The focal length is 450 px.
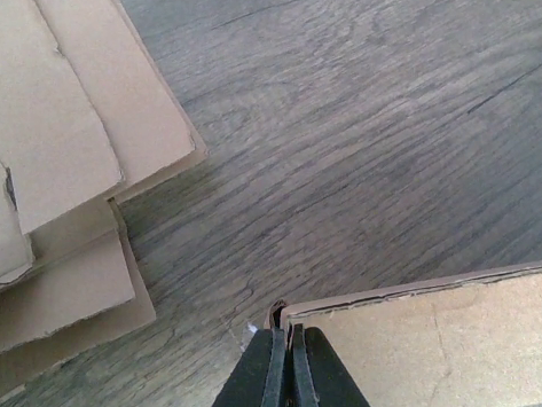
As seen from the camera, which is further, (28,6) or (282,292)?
(28,6)

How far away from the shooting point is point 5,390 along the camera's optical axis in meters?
0.19

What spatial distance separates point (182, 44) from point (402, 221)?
183 mm

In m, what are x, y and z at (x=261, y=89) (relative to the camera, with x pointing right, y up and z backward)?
(-0.006, 0.073, -0.286)

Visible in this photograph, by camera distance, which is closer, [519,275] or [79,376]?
[519,275]

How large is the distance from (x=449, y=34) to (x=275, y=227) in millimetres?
185

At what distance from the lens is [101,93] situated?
0.896ft

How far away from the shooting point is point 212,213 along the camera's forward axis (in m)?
0.26

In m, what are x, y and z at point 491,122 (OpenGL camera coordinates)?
(0.141, 0.052, -0.280)

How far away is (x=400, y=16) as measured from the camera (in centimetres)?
30.8

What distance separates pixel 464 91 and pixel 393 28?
66 millimetres

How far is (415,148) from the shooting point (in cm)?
27.3

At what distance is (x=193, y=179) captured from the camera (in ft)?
0.86

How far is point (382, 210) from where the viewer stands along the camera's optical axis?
258 mm

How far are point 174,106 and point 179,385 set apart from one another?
0.15m

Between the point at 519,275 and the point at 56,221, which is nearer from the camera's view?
the point at 519,275

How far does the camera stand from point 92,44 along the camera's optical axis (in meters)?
0.28

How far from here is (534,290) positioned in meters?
0.11

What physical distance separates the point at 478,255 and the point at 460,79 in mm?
119

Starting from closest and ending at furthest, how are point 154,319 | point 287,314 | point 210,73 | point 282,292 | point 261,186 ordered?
point 287,314 → point 154,319 → point 282,292 → point 261,186 → point 210,73

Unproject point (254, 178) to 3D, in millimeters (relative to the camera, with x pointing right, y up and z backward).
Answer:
(-9, 15, -264)

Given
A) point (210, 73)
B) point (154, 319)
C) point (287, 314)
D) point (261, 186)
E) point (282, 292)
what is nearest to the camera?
point (287, 314)

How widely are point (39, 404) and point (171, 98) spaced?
0.578ft
